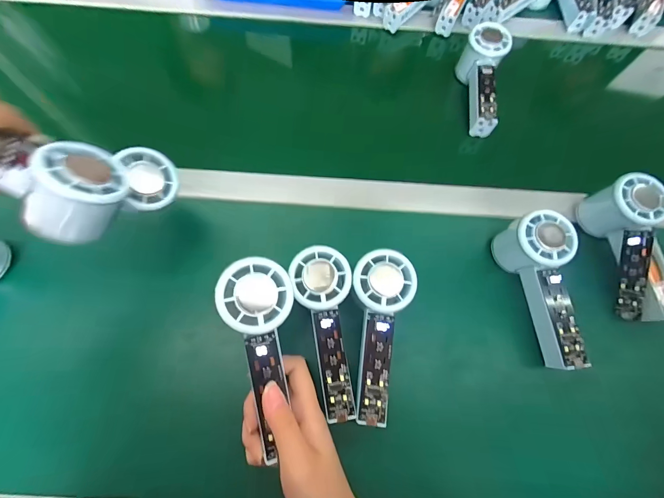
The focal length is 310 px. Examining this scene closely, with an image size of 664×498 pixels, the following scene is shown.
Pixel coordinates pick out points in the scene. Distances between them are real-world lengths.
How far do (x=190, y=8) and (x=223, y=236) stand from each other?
1.344 ft

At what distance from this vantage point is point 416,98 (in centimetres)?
61.5

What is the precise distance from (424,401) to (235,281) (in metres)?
0.445

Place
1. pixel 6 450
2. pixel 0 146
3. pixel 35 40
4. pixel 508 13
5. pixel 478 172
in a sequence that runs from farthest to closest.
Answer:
pixel 478 172 → pixel 35 40 → pixel 508 13 → pixel 6 450 → pixel 0 146

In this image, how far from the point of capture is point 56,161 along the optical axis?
0.706ft

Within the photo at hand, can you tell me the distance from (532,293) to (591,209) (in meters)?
0.135

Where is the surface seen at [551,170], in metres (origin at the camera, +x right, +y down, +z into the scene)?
(0.651, -0.234, 0.909)

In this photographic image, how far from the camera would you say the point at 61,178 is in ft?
0.691

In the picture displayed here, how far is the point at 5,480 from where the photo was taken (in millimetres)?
306

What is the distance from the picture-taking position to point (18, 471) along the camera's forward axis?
0.314 metres

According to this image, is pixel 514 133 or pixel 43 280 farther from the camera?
pixel 514 133

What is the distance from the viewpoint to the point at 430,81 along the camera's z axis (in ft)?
1.922

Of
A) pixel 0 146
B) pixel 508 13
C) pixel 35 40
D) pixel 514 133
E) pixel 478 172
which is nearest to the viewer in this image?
pixel 0 146

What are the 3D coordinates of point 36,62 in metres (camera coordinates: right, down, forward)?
(-0.621, -0.392, 0.645)

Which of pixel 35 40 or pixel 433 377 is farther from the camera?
pixel 35 40

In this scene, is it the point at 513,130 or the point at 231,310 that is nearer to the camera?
the point at 231,310

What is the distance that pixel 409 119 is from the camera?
63.5 centimetres

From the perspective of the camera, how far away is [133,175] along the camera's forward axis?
10.98 inches

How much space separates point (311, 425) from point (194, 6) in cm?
65.5

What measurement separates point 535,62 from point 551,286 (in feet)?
3.042

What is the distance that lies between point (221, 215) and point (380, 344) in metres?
0.279

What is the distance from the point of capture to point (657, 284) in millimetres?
319

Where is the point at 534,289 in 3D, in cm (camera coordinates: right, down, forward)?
(20.7, 4.1, 31.3)
